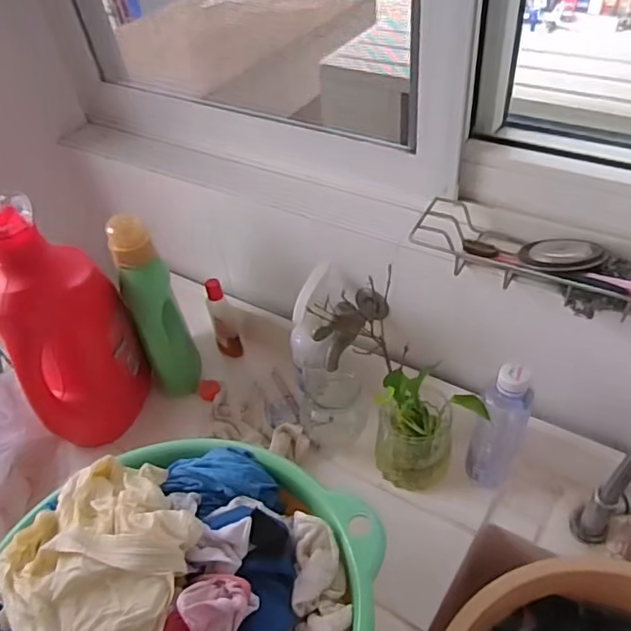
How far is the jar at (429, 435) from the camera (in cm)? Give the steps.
Endpoints: (427, 369), (427, 488)
Actual span ~ 14.7 cm
Apparent span = 488 - 369 = 119 px
Focal length ~ 560 px
Distance = focal length * actual span / apparent span = 560 * 14.7 / 119 = 69.2 cm
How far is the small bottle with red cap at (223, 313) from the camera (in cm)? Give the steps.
Endpoints: (212, 277), (233, 358)
Actual span ~ 12.7 cm
Apparent span = sqrt((233 - 212)**2 + (358 - 277)**2) = 84 px
Distance = focal length * actual span / apparent span = 560 * 12.7 / 84 = 84.7 cm
